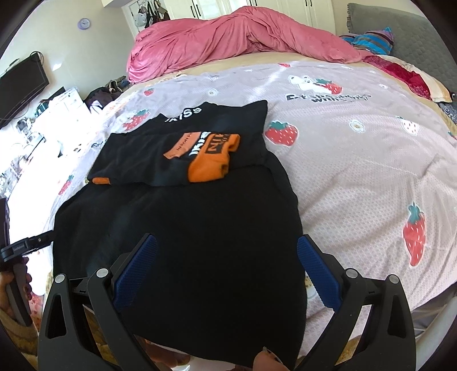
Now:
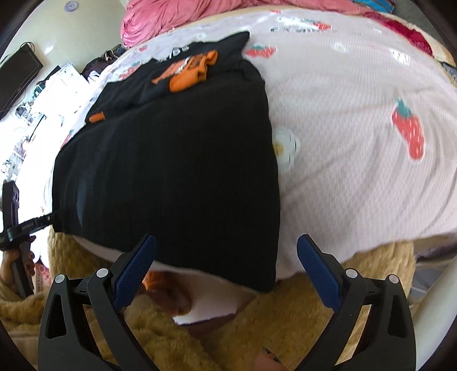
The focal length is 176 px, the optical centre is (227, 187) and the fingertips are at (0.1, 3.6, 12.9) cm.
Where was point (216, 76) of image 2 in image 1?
[239, 170]
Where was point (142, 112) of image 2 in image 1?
[158, 203]
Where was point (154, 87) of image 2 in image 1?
[169, 168]
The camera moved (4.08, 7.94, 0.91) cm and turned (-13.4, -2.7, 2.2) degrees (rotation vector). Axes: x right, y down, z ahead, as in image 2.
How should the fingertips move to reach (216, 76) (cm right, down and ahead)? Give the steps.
In image 1: (239, 170)
Lens distortion: too large to triangulate
Estimated depth ≈ 20.5 cm
Right of the camera ≈ -1.4 cm
Down from the camera ≈ -15.3 cm
Offset = (right, down, depth) - fingertips = (-1.4, -15.3, 20.5) - (0.1, 3.6, 12.9) = (-1.5, -18.9, 7.6) cm
Between the fingers? no
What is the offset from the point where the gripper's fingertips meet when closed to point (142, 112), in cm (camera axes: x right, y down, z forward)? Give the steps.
In image 1: (158, 203)
Lens distortion: too large to triangulate
Estimated depth ≈ 21.0 cm
Right of the camera ≈ -12.0 cm
Down from the camera ≈ -10.6 cm
Offset = (right, down, depth) - fingertips = (-12.0, -10.6, 21.0) - (0.1, 3.6, 12.9) = (-12.1, -14.2, 8.1) cm
Between the fingers? no
